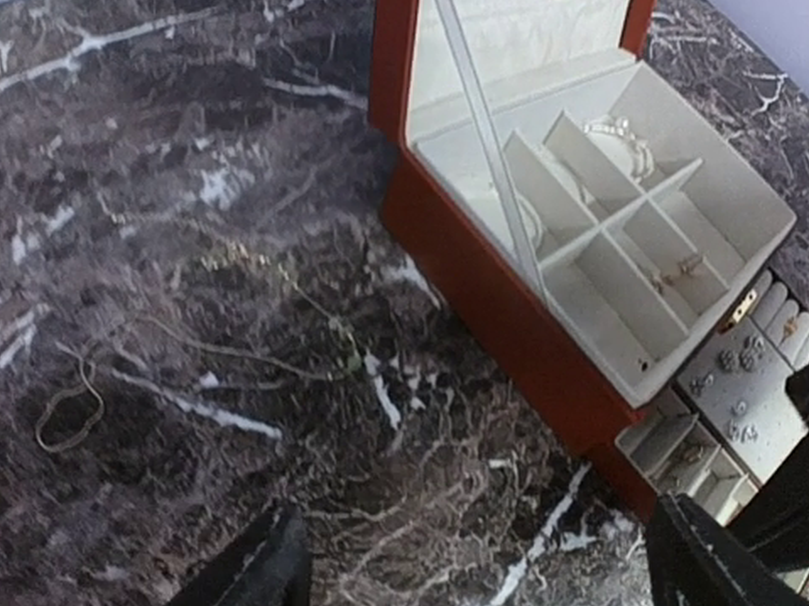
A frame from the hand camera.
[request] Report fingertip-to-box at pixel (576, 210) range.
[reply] 25.9 cm
